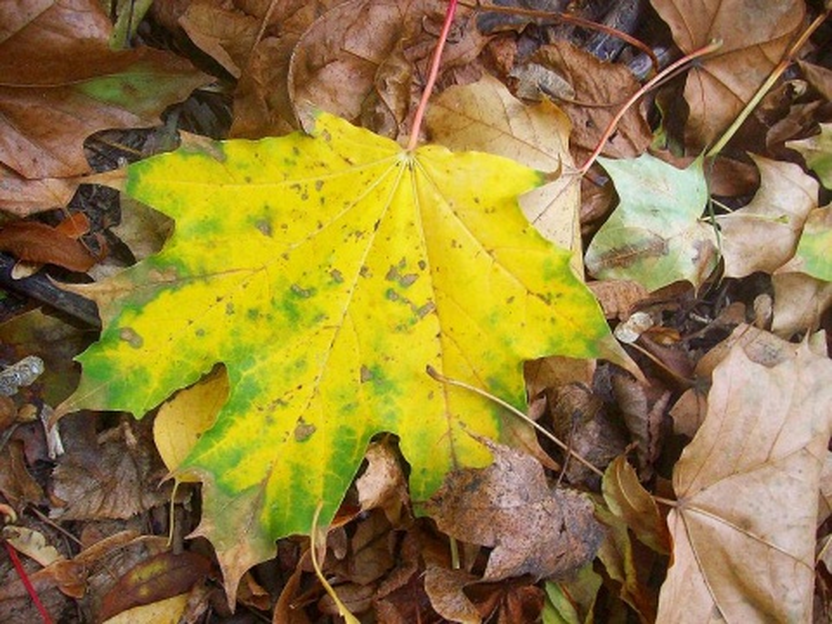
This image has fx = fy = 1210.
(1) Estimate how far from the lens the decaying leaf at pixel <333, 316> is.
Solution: 32.3 cm
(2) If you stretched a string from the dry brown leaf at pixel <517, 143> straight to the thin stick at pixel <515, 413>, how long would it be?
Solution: 7.7 cm
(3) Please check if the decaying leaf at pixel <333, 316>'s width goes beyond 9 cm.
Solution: yes
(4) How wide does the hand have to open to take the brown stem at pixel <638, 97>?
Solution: 0.2 cm
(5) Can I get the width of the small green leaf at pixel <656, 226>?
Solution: 3.8 cm
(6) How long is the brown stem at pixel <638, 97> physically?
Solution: 5.8 cm
